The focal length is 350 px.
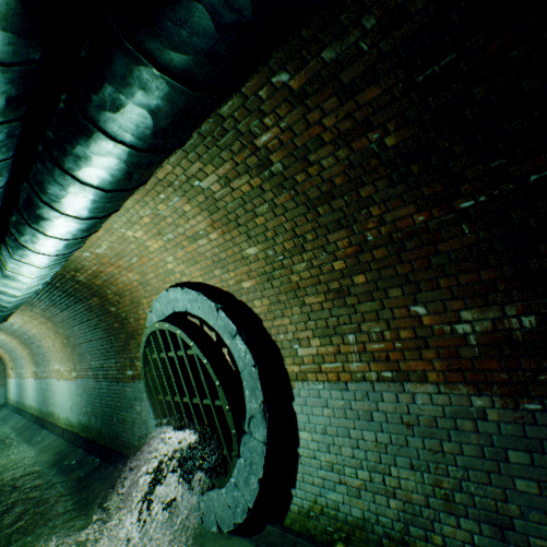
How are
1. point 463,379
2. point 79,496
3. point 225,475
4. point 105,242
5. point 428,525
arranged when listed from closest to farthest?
1. point 463,379
2. point 428,525
3. point 225,475
4. point 105,242
5. point 79,496

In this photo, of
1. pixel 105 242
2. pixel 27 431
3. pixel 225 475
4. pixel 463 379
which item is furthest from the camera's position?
pixel 27 431

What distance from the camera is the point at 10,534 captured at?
681cm

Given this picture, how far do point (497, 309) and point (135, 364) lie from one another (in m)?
7.17

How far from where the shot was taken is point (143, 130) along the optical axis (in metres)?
1.48

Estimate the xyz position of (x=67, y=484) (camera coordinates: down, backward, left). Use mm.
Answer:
(4872, -8495, 4796)

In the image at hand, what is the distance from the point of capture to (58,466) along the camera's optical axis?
9888 mm

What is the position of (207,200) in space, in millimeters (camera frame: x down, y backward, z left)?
(-818, -3834, 721)

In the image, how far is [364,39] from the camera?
205 centimetres

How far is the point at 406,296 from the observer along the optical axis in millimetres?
3025

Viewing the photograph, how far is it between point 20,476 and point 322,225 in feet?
38.7

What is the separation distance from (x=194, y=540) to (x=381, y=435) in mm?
3424

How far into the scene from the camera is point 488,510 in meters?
2.66

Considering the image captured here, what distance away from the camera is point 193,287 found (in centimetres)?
509

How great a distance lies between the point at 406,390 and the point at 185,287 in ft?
10.8

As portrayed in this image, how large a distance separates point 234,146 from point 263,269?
5.04 ft

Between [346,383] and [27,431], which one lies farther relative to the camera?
[27,431]

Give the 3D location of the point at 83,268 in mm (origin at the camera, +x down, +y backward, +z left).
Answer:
(-124, -6696, 3594)

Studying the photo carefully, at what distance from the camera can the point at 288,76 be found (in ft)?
7.79

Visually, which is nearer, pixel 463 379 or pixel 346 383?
pixel 463 379

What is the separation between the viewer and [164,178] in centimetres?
371

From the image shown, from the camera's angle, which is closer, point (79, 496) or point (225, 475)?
point (225, 475)

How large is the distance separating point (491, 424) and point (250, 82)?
3.08m
